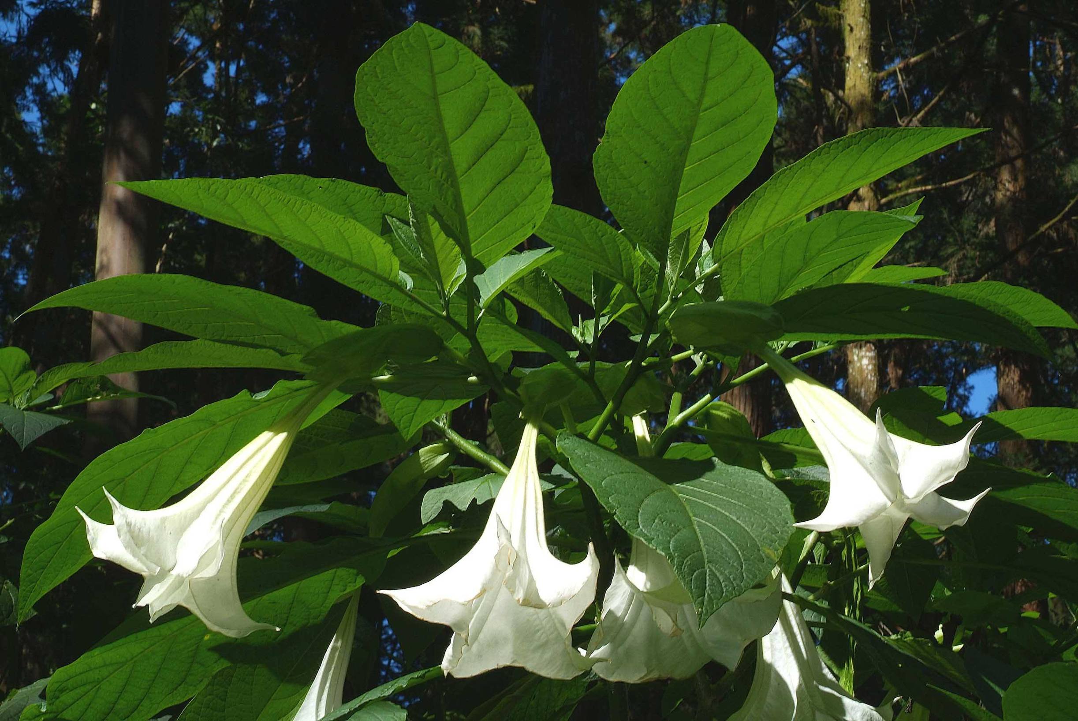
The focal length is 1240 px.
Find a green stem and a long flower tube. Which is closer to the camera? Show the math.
Green stem: at (472, 450), depth ~ 120.9 cm
Long flower tube: at (510, 588), depth ~ 86.6 cm
Compare the depths: 86.6 < 120.9
Answer: long flower tube
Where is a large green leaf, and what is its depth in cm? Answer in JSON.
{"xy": [151, 477], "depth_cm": 108.6}
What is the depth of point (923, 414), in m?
1.236
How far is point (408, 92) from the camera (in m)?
0.956
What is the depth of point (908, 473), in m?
0.899
